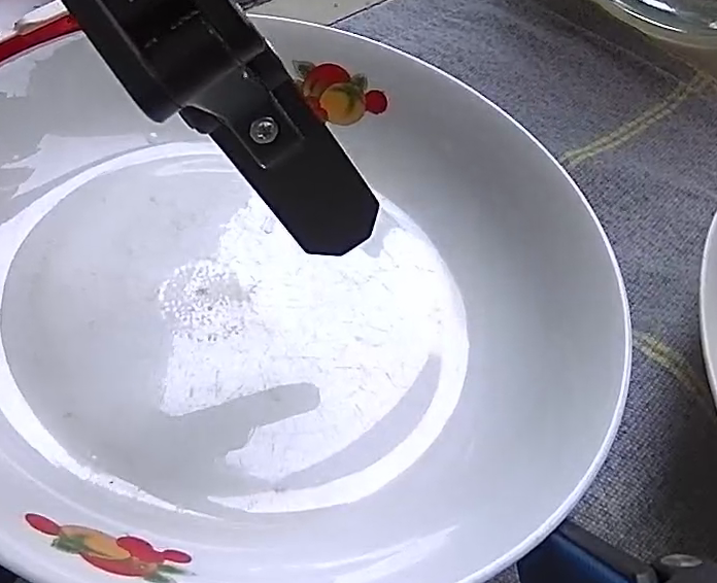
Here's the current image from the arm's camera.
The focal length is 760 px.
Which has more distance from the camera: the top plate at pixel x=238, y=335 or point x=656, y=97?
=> point x=656, y=97
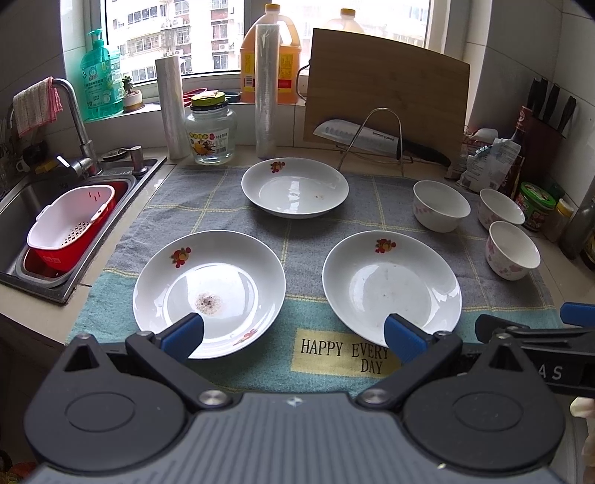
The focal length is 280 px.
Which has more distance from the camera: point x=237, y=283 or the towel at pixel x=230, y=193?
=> the towel at pixel x=230, y=193
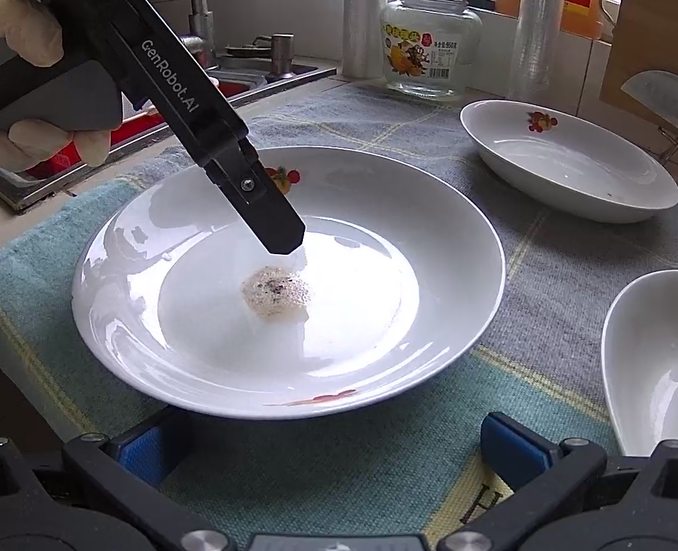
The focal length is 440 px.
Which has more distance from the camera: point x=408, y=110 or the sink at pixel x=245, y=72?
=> the sink at pixel x=245, y=72
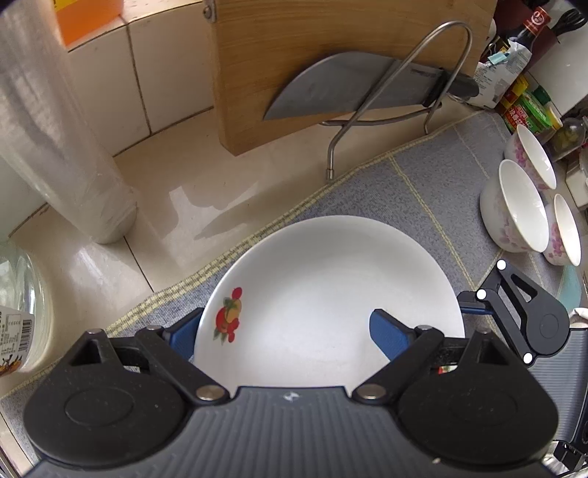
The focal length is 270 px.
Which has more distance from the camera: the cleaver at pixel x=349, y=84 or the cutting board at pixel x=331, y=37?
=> the cleaver
